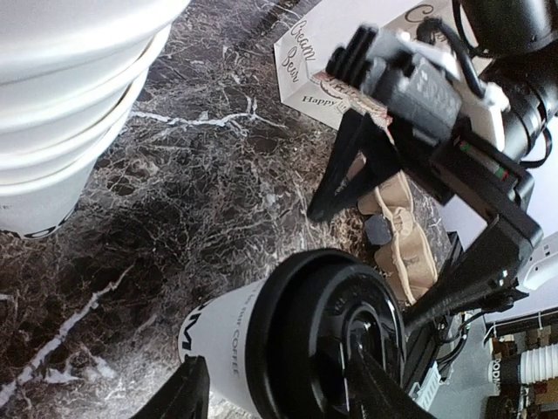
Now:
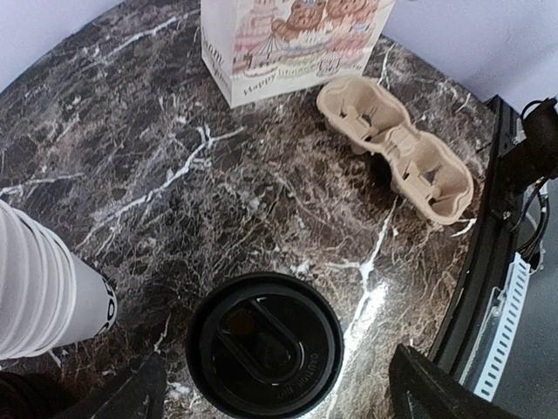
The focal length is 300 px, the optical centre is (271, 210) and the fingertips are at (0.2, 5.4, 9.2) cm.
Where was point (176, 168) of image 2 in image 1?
[213, 115]
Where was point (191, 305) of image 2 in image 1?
[164, 267]
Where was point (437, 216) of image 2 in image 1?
[412, 296]
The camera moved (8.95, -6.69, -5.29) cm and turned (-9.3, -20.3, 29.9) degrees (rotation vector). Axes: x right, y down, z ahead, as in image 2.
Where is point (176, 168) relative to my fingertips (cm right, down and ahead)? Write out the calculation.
In image 1: (213, 115)
Lens distortion: small
Without the rotation = (213, 115) rotated by (9.3, 20.3, -29.9) degrees = (262, 80)
Shift in y = 80 - 168 = -88 px
Pixels from centre = 80 - 210 = -130 px
Depth = (focal length * move down - pixels from centre * move ahead) / shift = (300 * (-6.69) - (-130) * (-5.29)) / (-88) = (-2007 - 687.7) / (-88) = -2694.7 / (-88) = 30.6 cm
Right of the camera: about -10.1 cm
Down from the camera: about -4.6 cm
From the fingertips = (right, down, depth) - fingertips = (-10.1, -4.6, 30.6) - (0.2, 5.4, 9.2) = (-10.3, -10.0, 21.4) cm
Is that point where the fingertips would close? no
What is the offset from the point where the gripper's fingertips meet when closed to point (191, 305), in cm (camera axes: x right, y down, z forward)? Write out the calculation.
In image 1: (164, 267)
Lens distortion: small
Without the rotation = (164, 267) rotated by (9.3, 20.3, -29.9) degrees = (299, 234)
Shift in x = 299 - 191 = 108 px
Pixels from centre = 299 - 271 = 28 px
Depth = (focal length * move right - pixels from centre * move ahead) / shift = (300 * 8.95 - 28 * (-5.29)) / 108 = (2685 - (-148.12)) / 108 = 2833.12 / 108 = 26.2 cm
Right of the camera: about -7.4 cm
Down from the camera: about 8.8 cm
From the fingertips = (right, down, depth) - fingertips = (-7.4, 8.8, 26.2) - (0.2, 5.4, 9.2) = (-7.6, 3.4, 17.0) cm
Is that point where the fingertips would close? no
